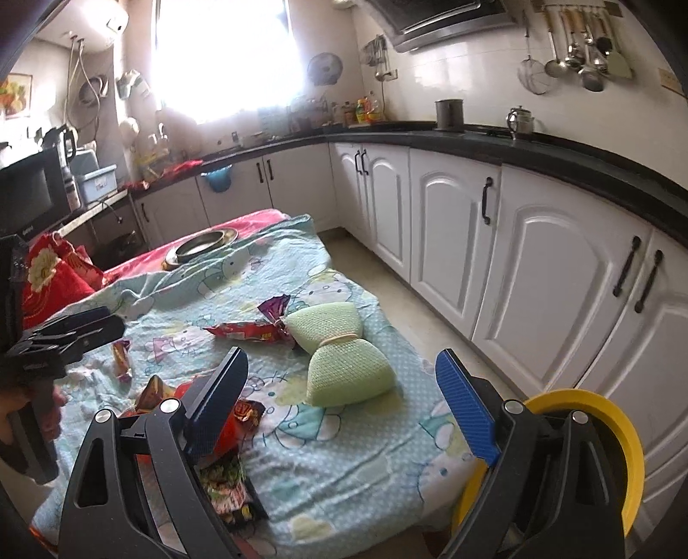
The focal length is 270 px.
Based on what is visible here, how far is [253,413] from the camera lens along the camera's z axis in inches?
8.70

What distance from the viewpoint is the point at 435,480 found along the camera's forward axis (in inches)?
6.21

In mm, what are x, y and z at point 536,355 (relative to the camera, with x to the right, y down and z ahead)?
(524, 197, 547)

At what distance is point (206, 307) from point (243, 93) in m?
1.979

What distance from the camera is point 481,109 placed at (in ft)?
3.139

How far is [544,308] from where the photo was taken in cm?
50.0

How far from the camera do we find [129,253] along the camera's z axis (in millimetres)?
1042

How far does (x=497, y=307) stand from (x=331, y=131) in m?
1.507

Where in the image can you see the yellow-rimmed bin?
(602,434)

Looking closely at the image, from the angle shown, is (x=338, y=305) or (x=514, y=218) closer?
(x=338, y=305)

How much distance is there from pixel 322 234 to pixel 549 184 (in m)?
1.511

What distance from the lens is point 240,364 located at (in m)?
0.105

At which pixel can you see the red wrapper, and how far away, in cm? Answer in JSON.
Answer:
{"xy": [245, 331], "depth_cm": 31.0}

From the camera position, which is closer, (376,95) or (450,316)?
(450,316)

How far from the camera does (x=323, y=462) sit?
183mm

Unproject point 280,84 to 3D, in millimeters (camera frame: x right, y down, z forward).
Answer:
(-485, -1555, 1601)

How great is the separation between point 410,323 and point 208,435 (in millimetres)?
1096

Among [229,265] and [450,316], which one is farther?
[450,316]

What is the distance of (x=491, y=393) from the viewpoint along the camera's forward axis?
0.257 feet
